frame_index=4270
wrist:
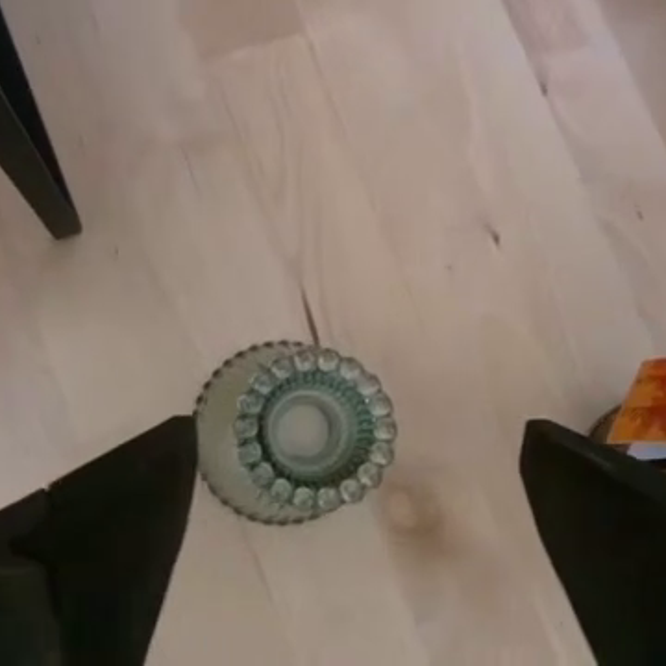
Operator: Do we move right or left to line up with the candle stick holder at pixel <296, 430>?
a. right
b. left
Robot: b
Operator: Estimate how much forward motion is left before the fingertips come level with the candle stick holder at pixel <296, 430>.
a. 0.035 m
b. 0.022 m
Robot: a
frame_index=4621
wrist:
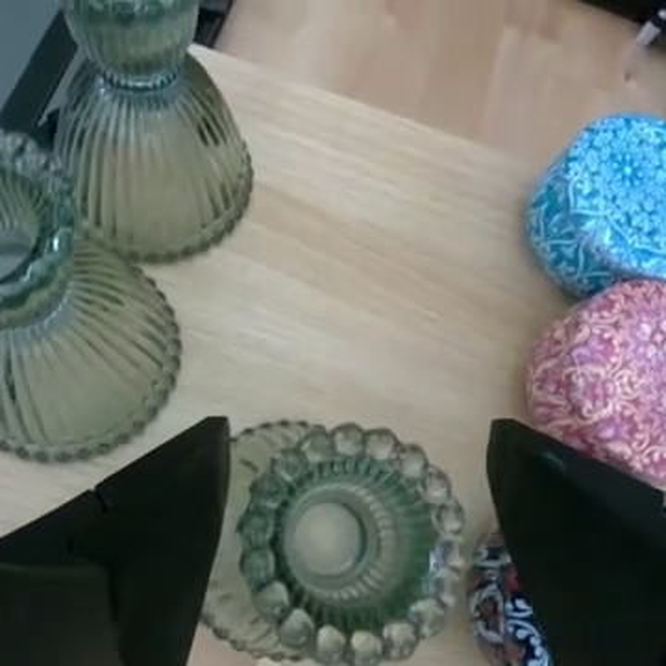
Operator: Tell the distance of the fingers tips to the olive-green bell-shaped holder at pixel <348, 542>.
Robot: 0.017 m
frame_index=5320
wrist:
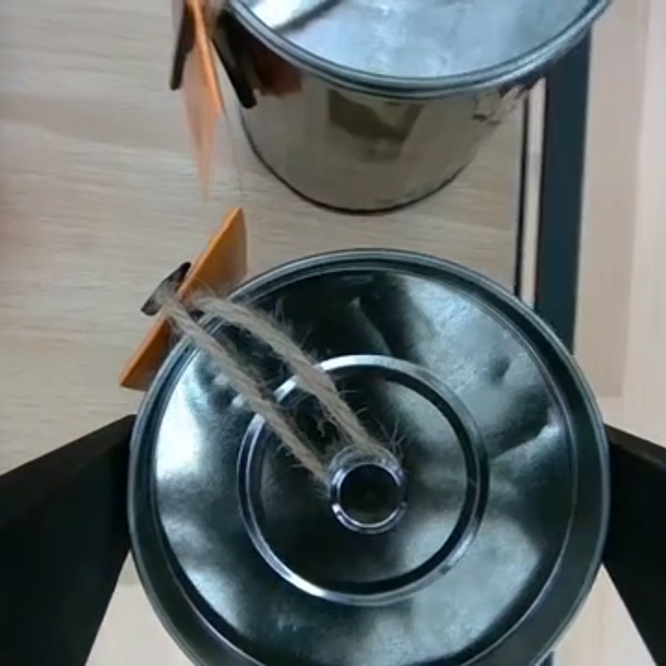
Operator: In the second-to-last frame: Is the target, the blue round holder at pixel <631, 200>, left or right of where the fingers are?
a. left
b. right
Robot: b
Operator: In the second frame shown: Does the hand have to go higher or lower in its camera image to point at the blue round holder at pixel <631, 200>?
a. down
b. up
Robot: b
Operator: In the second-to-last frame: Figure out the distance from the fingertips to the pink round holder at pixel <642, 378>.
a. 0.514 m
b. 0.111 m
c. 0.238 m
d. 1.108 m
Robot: b
